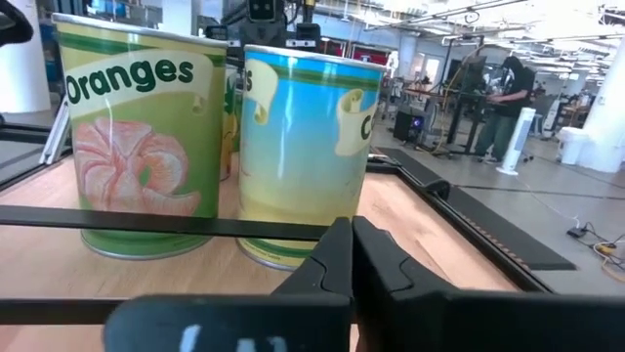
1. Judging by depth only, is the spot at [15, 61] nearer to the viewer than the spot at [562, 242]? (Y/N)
N
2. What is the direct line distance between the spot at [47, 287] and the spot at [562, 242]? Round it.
Roughly 352 centimeters
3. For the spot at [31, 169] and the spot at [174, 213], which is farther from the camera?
The spot at [31, 169]
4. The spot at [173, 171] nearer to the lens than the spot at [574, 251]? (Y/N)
Y
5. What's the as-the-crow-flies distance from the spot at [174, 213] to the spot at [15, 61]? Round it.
Roughly 439 centimeters
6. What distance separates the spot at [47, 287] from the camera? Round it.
Roughly 15 centimeters
